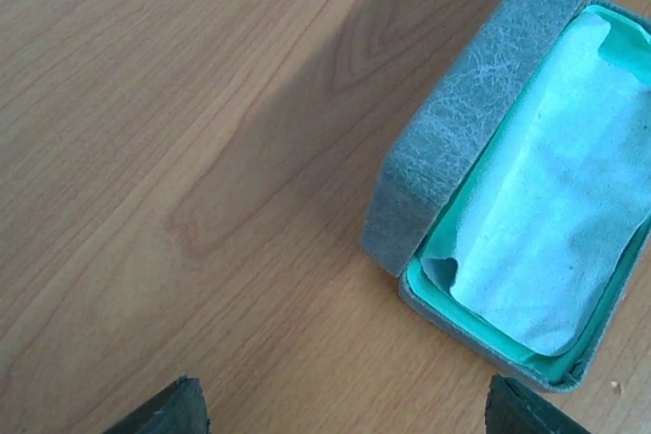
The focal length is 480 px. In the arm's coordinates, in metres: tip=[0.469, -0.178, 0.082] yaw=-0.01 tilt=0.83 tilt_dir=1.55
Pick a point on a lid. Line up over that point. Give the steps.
Lid: at (438, 147)
Going straight down, the gripper lands at: (344, 418)
Offset right in the image ≈ 0.019 m
Offset up in the image ≈ 0.051 m
Image right, in the arm's axes = (cos(yaw), sin(yaw)) = (cos(-0.01), sin(-0.01)) = (1.000, -0.010)
Image up, in the arm's axes = (-sin(yaw), cos(yaw)) = (0.010, 1.000)
Move = offset right * image right + offset up * image up = 0.019 * (1.000, -0.010) + 0.051 * (0.010, 1.000) = (0.020, 0.051) m
New position = tip + move = (0.469, -0.178) + (0.020, 0.051) = (0.489, -0.127) m
Distance to move = sqrt(0.020^2 + 0.051^2) = 0.055 m
Already lined up (within 0.02 m)? 0.055 >= 0.02, so no
